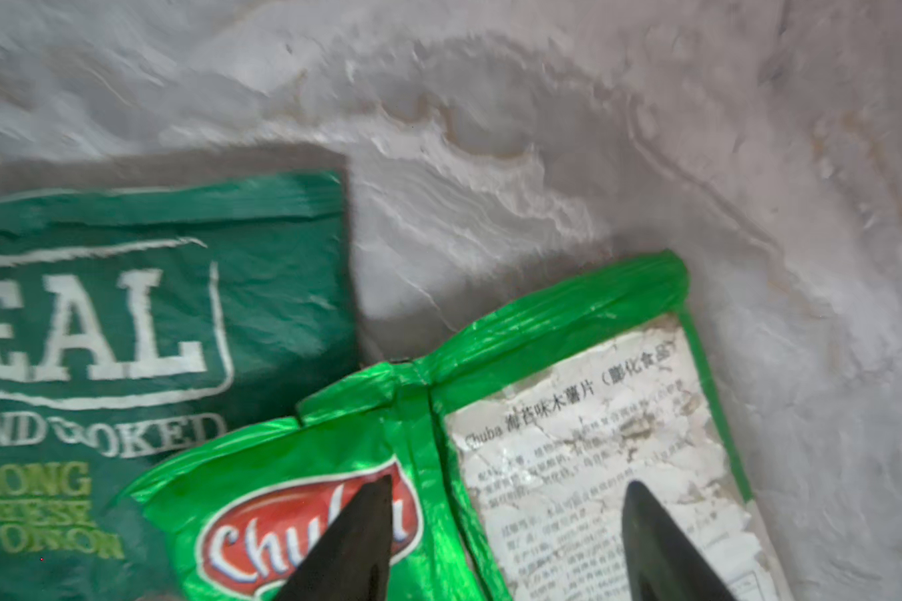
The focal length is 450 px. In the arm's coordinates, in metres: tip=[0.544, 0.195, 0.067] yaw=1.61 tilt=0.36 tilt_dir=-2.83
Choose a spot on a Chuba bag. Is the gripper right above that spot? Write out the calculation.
Chuba bag: at (557, 431)
Spot straight below the gripper: (520, 435)
Offset right in the picture ~ 0.010 m
Offset up in the picture ~ 0.002 m
Picture right, in the arm's axes = (cos(yaw), sin(yaw)) = (cos(1.61), sin(1.61)) = (-0.039, 0.999)
Picture up, in the arm's axes = (-sin(yaw), cos(yaw)) = (-0.999, -0.039)
Move = offset right * picture right + offset up * picture up = 0.010 * (-0.039, 0.999) + 0.002 * (-0.999, -0.039) = (-0.002, 0.010) m
Goal = tip + move = (0.544, 0.195) + (-0.002, 0.010) = (0.542, 0.205) m
Distance to move = sqrt((-0.002)**2 + 0.010**2) = 0.010 m
Lined up (within 0.02 m)? 0.010 < 0.02, so yes
